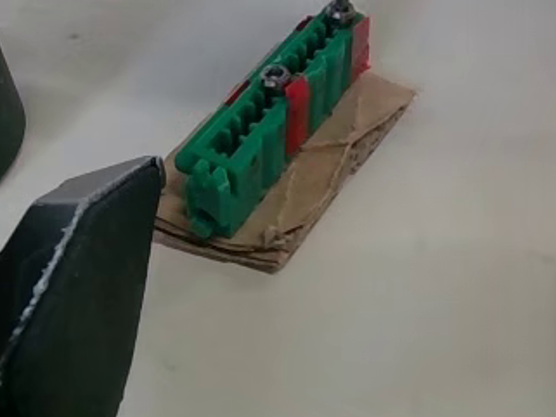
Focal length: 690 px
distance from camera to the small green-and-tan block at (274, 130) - 102 mm
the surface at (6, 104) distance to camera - 117 mm
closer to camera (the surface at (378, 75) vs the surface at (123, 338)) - The surface at (123, 338)
